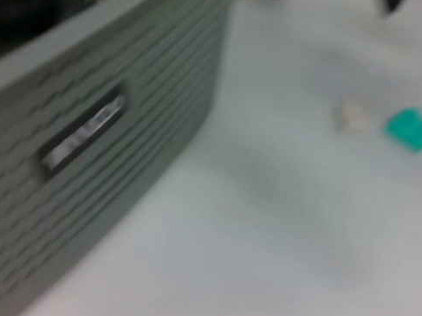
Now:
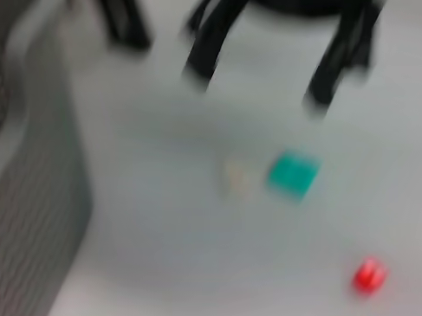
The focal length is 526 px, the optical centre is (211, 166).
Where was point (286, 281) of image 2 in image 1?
[390, 217]
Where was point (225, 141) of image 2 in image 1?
[348, 87]
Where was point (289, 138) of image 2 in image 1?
[413, 100]
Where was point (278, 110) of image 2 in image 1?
[406, 75]
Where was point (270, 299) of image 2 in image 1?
[371, 228]
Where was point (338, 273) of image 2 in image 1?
out of view
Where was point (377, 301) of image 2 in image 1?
out of view
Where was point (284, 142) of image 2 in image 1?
[408, 102]
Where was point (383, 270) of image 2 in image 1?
out of view
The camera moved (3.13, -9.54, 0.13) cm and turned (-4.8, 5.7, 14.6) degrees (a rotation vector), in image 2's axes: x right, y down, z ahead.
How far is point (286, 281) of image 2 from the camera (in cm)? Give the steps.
Same point in image 1: (390, 217)
Lens distortion: small
Corrected for the turn = (390, 217) rotated by (4.8, -5.7, -14.6) degrees = (335, 134)
Parallax in y = 134 - 281 = -147 px
Pixels from centre = 134 - 166 = -32 px
Depth = (focal length · move down - pixels from centre · move ahead) / parallax = (526 · (-9.54) - (-32) · 0.13) / (-147) = (-5018.04 - (-4.16)) / (-147) = -5013.88 / (-147) = 34.1 cm
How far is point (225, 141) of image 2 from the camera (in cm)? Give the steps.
Same point in image 1: (348, 87)
Lens distortion: small
Corrected for the turn = (348, 87) rotated by (4.8, -5.7, -14.6) degrees = (266, 18)
Parallax in y = 18 - 141 = -123 px
Pixels from centre = 18 - 166 = -148 px
Depth = (focal length · move down - pixels from centre · move ahead) / parallax = (526 · (-9.54) - (-148) · 0.13) / (-123) = (-5018.04 - (-19.24)) / (-123) = -4998.8 / (-123) = 40.6 cm
